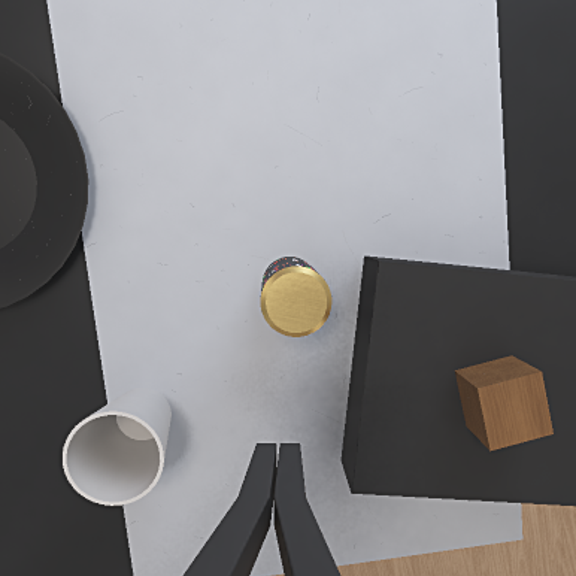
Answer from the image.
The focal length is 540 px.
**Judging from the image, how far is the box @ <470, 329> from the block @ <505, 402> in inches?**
2.9 in.

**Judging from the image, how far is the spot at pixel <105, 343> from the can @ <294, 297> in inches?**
9.0 in.

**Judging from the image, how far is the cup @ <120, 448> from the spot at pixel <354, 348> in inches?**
9.5 in.

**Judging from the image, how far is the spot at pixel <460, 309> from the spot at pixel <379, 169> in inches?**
6.2 in.

